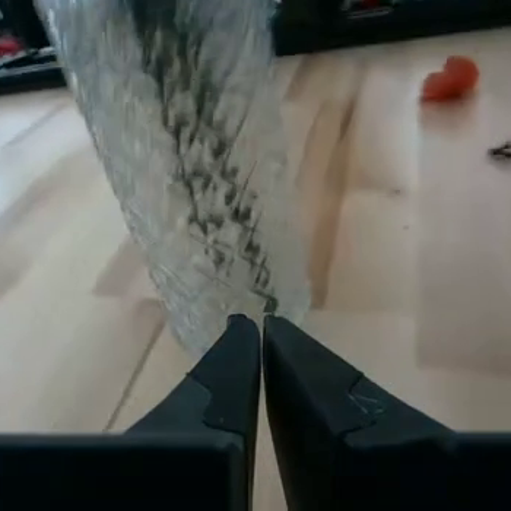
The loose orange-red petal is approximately 1.1 in in width.
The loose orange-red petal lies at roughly 11.3 in from the camera.
